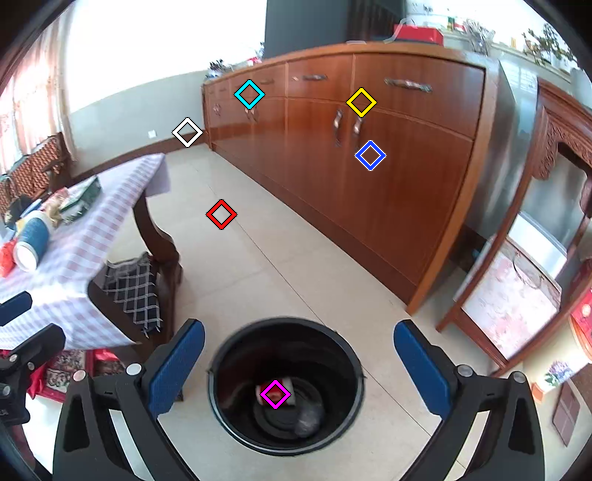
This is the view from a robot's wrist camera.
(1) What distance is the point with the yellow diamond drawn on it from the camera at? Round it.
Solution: 54 cm.
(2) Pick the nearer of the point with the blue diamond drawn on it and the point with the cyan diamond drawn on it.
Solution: The point with the blue diamond drawn on it.
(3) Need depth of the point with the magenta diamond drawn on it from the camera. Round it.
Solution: 44 cm.
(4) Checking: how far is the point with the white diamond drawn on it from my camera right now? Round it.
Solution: 225 cm.
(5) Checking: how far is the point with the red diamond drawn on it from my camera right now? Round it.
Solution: 112 cm.
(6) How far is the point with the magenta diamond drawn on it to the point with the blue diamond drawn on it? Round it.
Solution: 68 cm.
